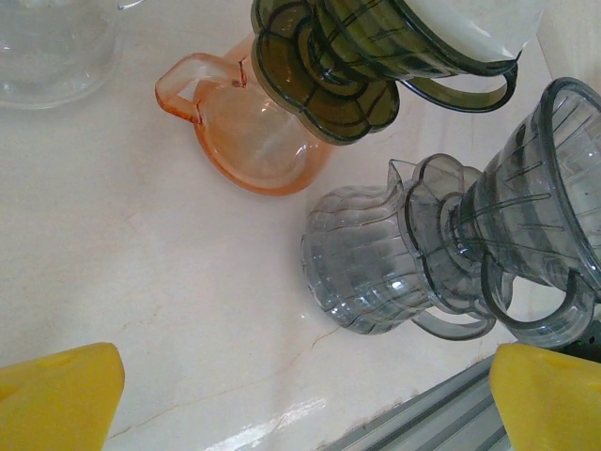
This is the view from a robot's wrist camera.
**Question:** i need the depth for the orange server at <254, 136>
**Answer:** 25.9 centimeters

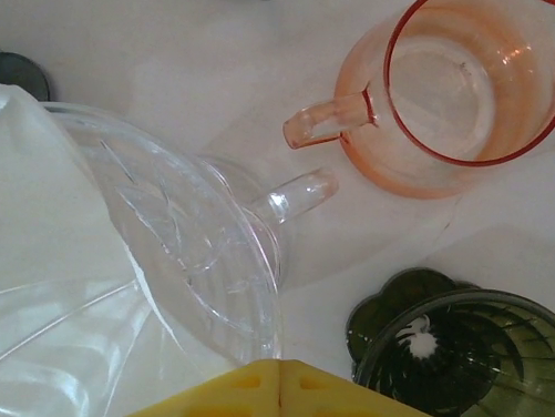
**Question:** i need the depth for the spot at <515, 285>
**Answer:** 26.0 centimeters

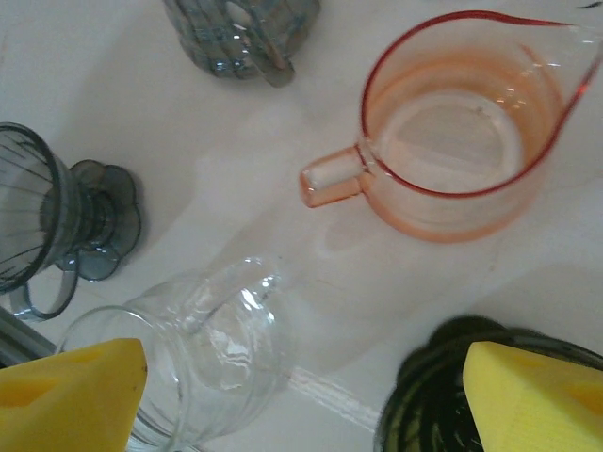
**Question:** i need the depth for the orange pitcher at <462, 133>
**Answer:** 22.2 centimeters

